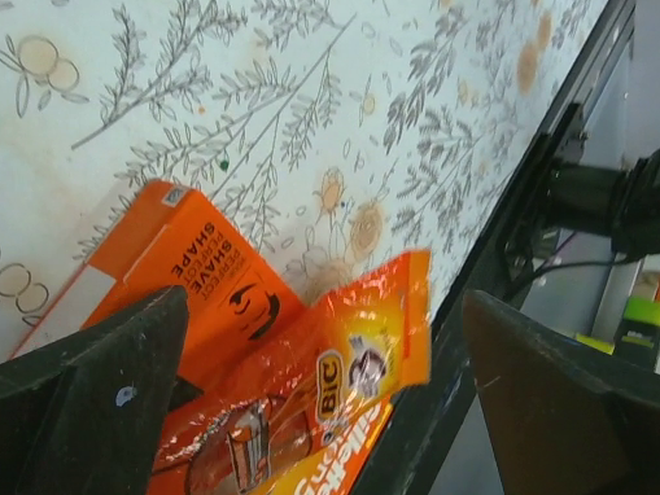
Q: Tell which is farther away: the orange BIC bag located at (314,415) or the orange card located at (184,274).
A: The orange BIC bag.
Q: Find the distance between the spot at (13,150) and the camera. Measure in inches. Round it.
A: 5 inches.
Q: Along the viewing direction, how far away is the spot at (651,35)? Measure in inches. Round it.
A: 24 inches.
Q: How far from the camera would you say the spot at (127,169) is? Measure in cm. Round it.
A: 16 centimeters.
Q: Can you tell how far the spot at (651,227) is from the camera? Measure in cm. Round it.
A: 39 centimeters.
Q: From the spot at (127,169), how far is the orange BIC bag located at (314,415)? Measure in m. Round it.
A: 0.11 meters.
